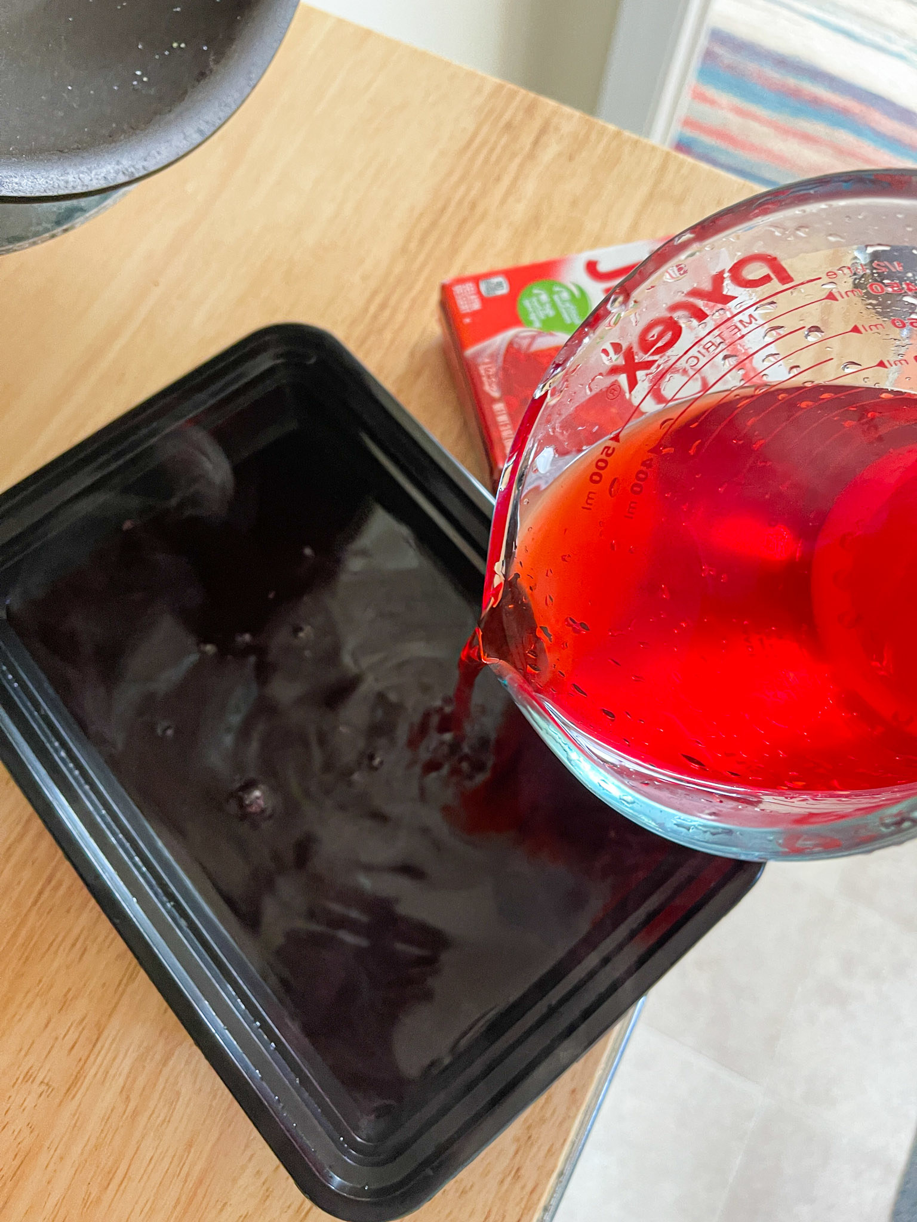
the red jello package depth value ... 14.5in
